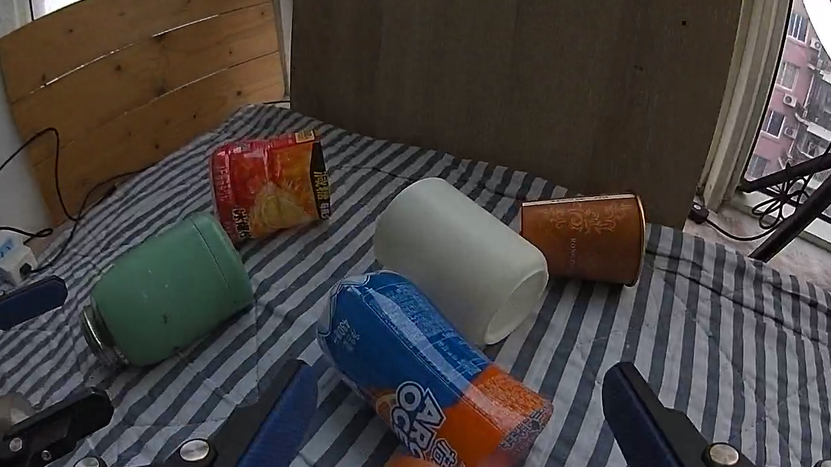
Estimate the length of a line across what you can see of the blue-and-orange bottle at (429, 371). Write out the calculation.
Real size ≈ 5.4 cm
Edges: (387, 421), (461, 335)
Size in pixels = √((461 − 387)² + (421 − 335)²) = 113 px
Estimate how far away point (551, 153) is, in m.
0.413
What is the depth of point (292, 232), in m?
0.351
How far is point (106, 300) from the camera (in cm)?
19.5
